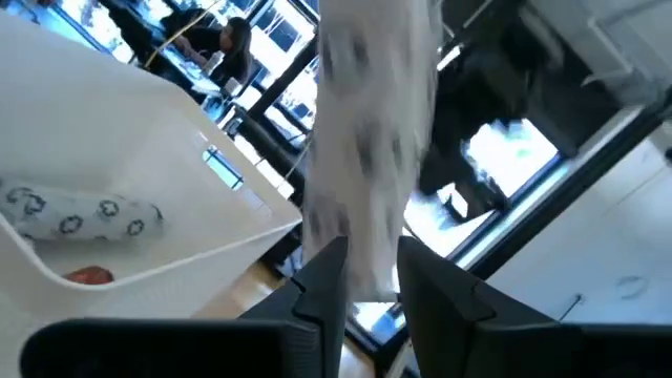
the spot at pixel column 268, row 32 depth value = 3.324 meters.
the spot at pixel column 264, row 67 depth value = 3.339 meters.
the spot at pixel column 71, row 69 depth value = 0.380 meters.
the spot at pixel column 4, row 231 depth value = 0.145 meters.
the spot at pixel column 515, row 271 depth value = 3.369 meters.
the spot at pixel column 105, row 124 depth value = 0.465 meters.
